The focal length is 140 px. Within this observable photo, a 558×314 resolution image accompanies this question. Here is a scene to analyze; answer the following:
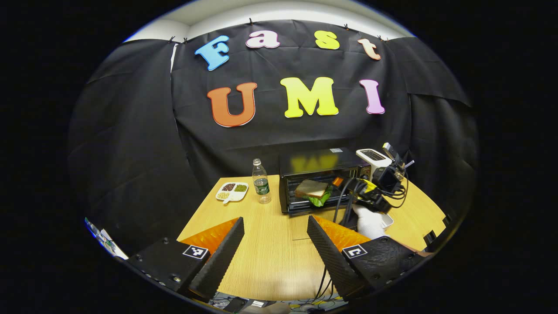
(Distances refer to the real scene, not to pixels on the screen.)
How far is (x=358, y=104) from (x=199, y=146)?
1.119 metres

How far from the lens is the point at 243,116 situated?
79.1cm

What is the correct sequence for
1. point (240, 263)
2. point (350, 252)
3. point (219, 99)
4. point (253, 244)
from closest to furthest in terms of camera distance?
point (350, 252) < point (240, 263) < point (253, 244) < point (219, 99)

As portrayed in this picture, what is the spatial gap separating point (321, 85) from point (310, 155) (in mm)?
577

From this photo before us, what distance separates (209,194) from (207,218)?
19.8cm

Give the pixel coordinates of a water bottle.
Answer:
(261,187)

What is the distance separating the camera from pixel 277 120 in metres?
0.813

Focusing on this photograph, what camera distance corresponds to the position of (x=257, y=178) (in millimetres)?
546

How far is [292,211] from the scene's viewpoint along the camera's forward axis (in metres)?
0.486

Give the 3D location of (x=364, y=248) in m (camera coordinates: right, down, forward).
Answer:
(0.060, 0.068, 0.062)

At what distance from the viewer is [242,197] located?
0.604 metres

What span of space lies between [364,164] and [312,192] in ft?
0.730

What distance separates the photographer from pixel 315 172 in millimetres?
423

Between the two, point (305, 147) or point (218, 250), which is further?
point (305, 147)

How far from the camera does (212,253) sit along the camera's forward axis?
0.069 metres

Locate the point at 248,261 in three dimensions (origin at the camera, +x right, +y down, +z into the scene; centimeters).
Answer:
(-8.6, 34.4, 30.2)

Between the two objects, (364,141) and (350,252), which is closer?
(350,252)

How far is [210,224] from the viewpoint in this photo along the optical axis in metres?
0.450

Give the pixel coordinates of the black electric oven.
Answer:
(322, 168)
